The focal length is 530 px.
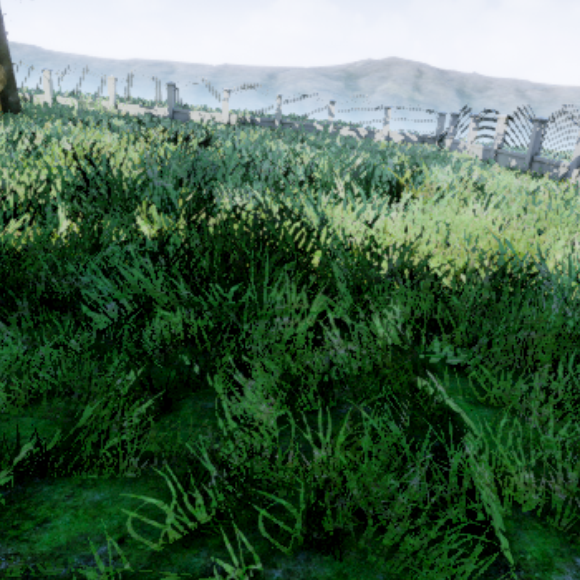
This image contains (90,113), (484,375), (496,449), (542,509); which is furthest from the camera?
(90,113)

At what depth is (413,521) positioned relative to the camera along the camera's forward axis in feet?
7.33

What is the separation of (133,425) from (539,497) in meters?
2.12

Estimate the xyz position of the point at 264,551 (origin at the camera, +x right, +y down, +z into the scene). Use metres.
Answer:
(-0.10, 1.14, 2.32)

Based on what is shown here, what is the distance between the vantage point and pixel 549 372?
420cm

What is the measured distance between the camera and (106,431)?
304 centimetres

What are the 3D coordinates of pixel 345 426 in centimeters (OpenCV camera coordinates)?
(33, 80, 307)

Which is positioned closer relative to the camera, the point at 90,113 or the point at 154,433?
the point at 154,433

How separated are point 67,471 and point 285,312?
7.29 ft

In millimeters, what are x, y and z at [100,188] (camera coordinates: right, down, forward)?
(-3053, -1652, 8787)

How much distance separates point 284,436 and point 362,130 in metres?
29.5

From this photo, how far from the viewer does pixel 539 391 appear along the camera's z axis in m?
3.53

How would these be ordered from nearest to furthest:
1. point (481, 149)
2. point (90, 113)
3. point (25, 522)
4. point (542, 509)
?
1. point (25, 522)
2. point (542, 509)
3. point (481, 149)
4. point (90, 113)

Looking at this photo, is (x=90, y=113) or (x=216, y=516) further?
(x=90, y=113)

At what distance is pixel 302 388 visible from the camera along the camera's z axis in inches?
144

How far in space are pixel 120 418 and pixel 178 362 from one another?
0.83m

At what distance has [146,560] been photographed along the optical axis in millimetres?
2232

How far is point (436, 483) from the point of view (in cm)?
271

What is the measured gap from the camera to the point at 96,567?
207 cm

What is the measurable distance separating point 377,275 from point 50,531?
3871mm

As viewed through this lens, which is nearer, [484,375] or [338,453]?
[338,453]

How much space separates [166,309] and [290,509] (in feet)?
8.52

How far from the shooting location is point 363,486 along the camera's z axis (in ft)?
9.03
